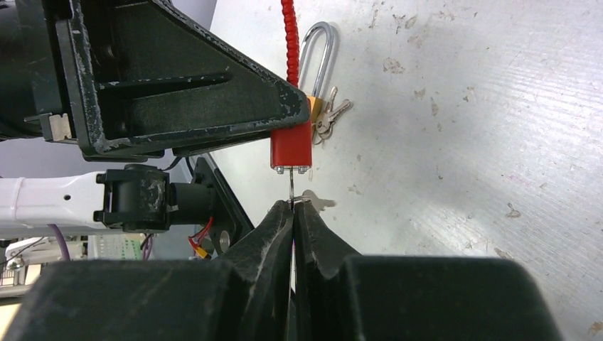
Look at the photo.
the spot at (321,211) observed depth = 28.4 centimeters
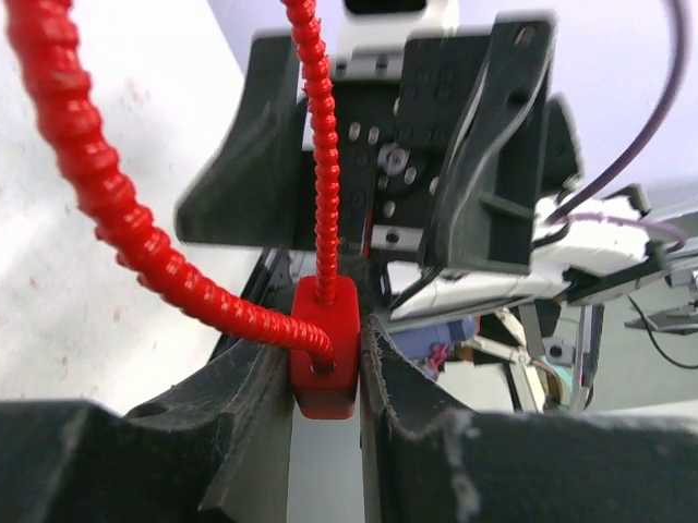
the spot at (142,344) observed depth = 35.7 centimeters
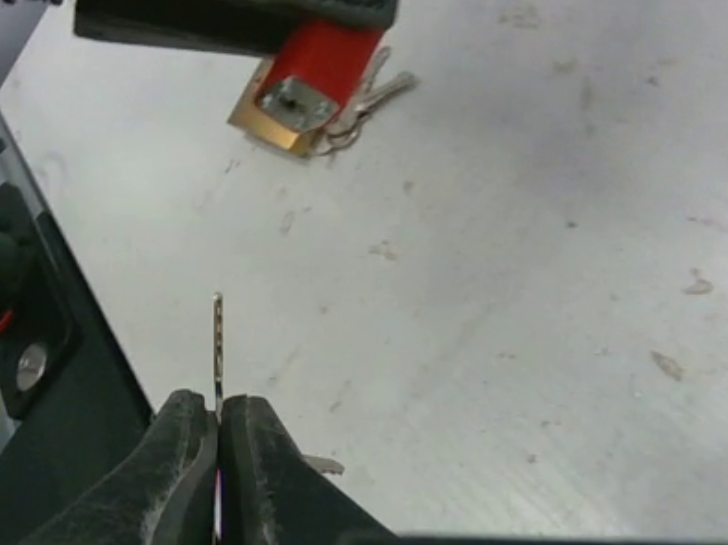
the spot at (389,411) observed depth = 28.2 centimeters
